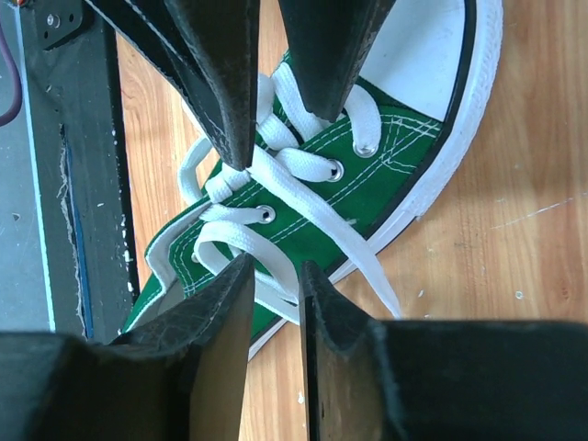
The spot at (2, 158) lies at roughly 40 cm from the camera.
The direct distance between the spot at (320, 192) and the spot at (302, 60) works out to 6 cm.
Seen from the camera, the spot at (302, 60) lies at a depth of 13 cm.
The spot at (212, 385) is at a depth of 8 cm.
